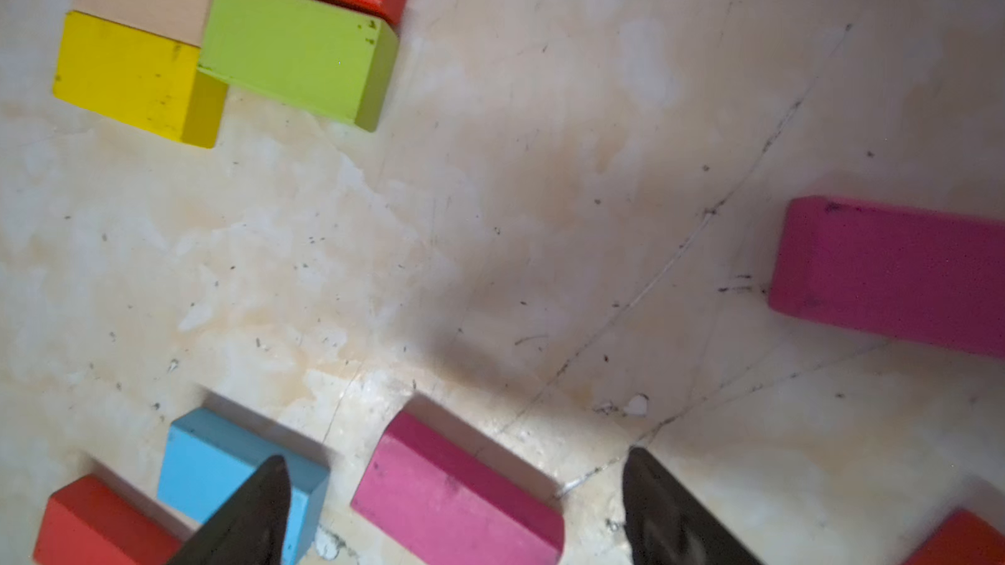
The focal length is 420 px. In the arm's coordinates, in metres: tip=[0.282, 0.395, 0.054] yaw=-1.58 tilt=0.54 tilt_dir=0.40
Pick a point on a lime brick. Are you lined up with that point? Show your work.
Lime brick: at (293, 48)
Where the gripper would land: (480, 417)
Offset right in the picture ≈ -0.056 m
Offset up in the picture ≈ 0.108 m
Picture right, in the arm's axes = (cos(yaw), sin(yaw)) = (cos(-1.58), sin(-1.58)) = (-0.009, -1.000)
Picture up, in the arm's axes = (-sin(yaw), cos(yaw)) = (1.000, -0.009)
Move = offset right × picture right + offset up × picture up = -0.056 × (-0.009, -1.000) + 0.108 × (1.000, -0.009) = (0.109, 0.055) m
Target = tip + move = (0.282, 0.395) + (0.109, 0.055) = (0.391, 0.450) m
Length of the move = √(0.109² + 0.055²) = 0.122 m
Lined up (within 0.02 m)? 0.122 ≥ 0.02, so no
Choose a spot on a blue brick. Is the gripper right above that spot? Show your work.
Blue brick: at (215, 455)
Where the gripper would land: (480, 417)
Offset right in the picture ≈ -0.091 m
Offset up in the picture ≈ -0.016 m
Picture right, in the arm's axes = (cos(yaw), sin(yaw)) = (cos(-1.58), sin(-1.58)) = (-0.009, -1.000)
Picture up, in the arm's axes = (-sin(yaw), cos(yaw)) = (1.000, -0.009)
Move = offset right × picture right + offset up × picture up = -0.091 × (-0.009, -1.000) + (-0.016) × (1.000, -0.009) = (-0.015, 0.091) m
Target = tip + move = (0.282, 0.395) + (-0.015, 0.091) = (0.267, 0.486) m
Length of the move = √((-0.015)² + 0.091²) = 0.092 m
Lined up (within 0.02 m)? 0.092 ≥ 0.02, so no
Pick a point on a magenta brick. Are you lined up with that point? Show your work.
Magenta brick: at (907, 274)
Where the gripper would land: (480, 417)
Offset right in the picture ≈ 0.101 m
Offset up in the picture ≈ 0.045 m
Picture right, in the arm's axes = (cos(yaw), sin(yaw)) = (cos(-1.58), sin(-1.58)) = (-0.009, -1.000)
Picture up, in the arm's axes = (-sin(yaw), cos(yaw)) = (1.000, -0.009)
Move = offset right × picture right + offset up × picture up = 0.101 × (-0.009, -1.000) + 0.045 × (1.000, -0.009) = (0.044, -0.101) m
Target = tip + move = (0.282, 0.395) + (0.044, -0.101) = (0.326, 0.294) m
Length of the move = √(0.044² + (-0.101)²) = 0.110 m
Lined up (within 0.02 m)? 0.110 ≥ 0.02, so no
